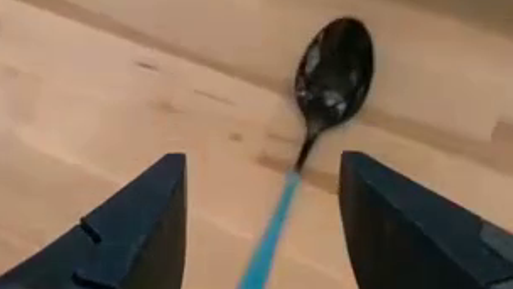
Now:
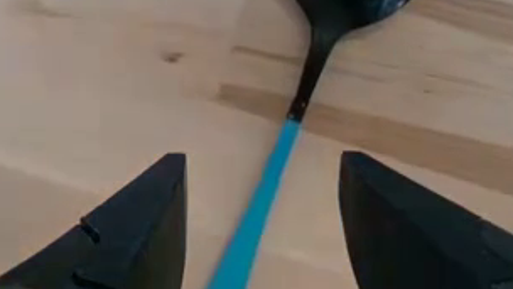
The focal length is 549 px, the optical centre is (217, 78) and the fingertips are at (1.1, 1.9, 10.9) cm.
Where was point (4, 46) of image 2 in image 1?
[149, 127]
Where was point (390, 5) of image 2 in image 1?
[344, 114]
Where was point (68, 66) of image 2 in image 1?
[180, 139]
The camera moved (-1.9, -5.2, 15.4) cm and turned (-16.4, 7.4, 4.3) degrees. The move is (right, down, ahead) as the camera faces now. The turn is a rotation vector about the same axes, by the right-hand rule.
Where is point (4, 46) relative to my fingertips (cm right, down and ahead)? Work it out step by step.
Same point in image 1: (149, 127)
Lens distortion: small
Corrected for the turn = (149, 127) rotated by (16.4, -7.4, -4.3) degrees = (71, -25)
Disparity in y = -25 − 46 = -71 px
Pixels from centre = -25 − 78 = -103 px
Depth = (focal length × move down − pixels from centre × move ahead) ÷ disparity = (549 × (-5.2) − (-103) × 15.4) ÷ (-71) = (-2854.8 − (-1586.2)) ÷ (-71) = -1268.6 ÷ (-71) = 17.9 cm
Right of the camera = (x − centre x) × depth ÷ focal length = (4 − 217) × 17.9 ÷ 549 = -6.9 cm
Down from the camera = (y − centre y) × depth ÷ focal length = (46 − 78) × 17.9 ÷ 549 = -1.0 cm
Offset = (right, down, depth) − fingertips = (-6.9, -1.0, 17.9) − (1.1, 1.9, 10.9) = (-8.0, -2.9, 7.0) cm
Would the fingertips close on that exact spot? no
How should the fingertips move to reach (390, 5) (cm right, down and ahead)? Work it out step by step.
Same point in image 1: (344, 114)
Lens distortion: small
Corrected for the turn = (344, 114) rotated by (16.4, -7.4, -4.3) degrees = (269, -51)
Disparity in x = 269 − 390 = -121 px
Pixels from centre = 269 − 217 = 52 px
Depth = (focal length × move right − pixels from centre × move ahead) ÷ disparity = (549 × (-1.9) − 52 × 15.4) ÷ (-121) = (-1043.1 − 800.8) ÷ (-121) = -1843.9 ÷ (-121) = 15.2 cm
Right of the camera = (x − centre x) × depth ÷ focal length = (390 − 217) × 15.2 ÷ 549 = 4.8 cm
Down from the camera = (y − centre y) × depth ÷ focal length = (5 − 78) × 15.2 ÷ 549 = -2.0 cm
Offset = (right, down, depth) − fingertips = (4.8, -2.0, 15.2) − (1.1, 1.9, 10.9) = (3.7, -3.9, 4.3) cm
Would the fingertips close on that exact spot? no
